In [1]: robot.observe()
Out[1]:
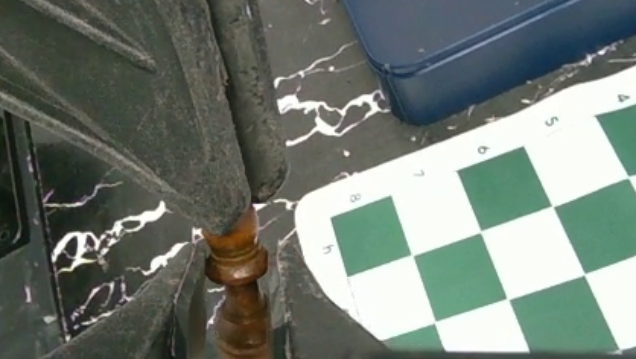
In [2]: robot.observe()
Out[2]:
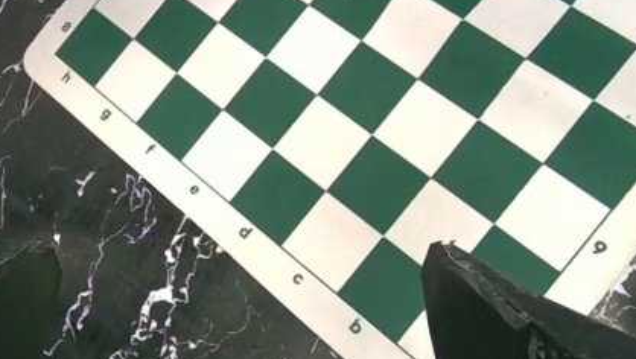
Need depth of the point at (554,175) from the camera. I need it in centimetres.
It's 31.9 cm away.

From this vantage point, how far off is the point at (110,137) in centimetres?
Its depth is about 37.0 cm.

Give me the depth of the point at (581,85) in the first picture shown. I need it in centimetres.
The camera is 35.6 cm from the point at (581,85) in the first picture shown.

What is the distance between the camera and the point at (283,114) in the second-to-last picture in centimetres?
41.5 cm, roughly.

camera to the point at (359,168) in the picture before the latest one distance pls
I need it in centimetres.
About 38.3 cm from the camera.

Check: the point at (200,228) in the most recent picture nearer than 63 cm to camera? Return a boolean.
true

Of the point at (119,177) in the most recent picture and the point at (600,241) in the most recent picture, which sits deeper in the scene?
It's the point at (119,177) in the most recent picture.

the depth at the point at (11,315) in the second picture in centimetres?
About 12.1 cm.

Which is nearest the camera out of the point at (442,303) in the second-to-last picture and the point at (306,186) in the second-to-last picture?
The point at (442,303) in the second-to-last picture is in front.

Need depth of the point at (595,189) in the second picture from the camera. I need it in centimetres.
I'd estimate 31.4 cm.

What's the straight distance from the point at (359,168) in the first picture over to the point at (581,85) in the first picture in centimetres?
I'd say 12.5 cm.

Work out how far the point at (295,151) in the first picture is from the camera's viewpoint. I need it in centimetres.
The depth is 40.2 cm.

